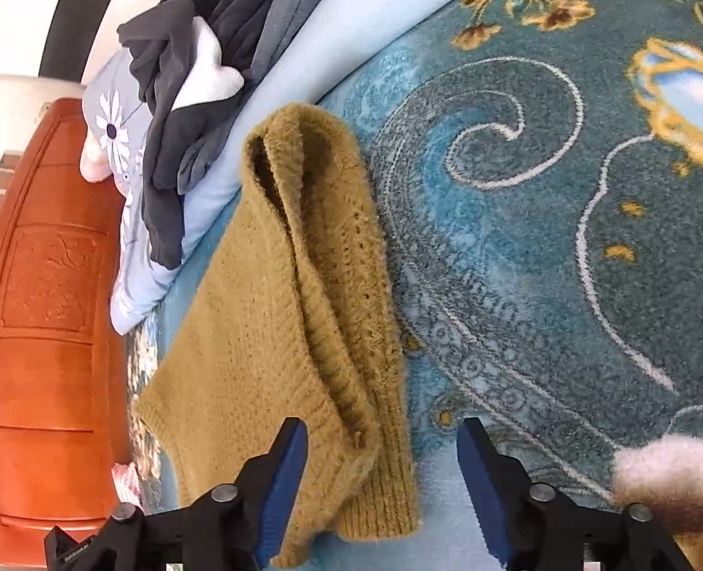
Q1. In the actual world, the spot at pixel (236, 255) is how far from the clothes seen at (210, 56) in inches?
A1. 7.6 inches

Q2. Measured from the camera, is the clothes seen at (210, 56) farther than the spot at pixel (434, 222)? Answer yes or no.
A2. yes

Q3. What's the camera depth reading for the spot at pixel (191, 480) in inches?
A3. 12.5 inches

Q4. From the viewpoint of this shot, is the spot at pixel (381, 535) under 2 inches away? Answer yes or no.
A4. no

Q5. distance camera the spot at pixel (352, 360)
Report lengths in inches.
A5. 6.3 inches

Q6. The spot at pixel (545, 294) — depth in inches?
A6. 4.8 inches

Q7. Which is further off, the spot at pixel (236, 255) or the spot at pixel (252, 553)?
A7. the spot at pixel (236, 255)

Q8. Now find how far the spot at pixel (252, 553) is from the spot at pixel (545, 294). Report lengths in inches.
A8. 5.0 inches

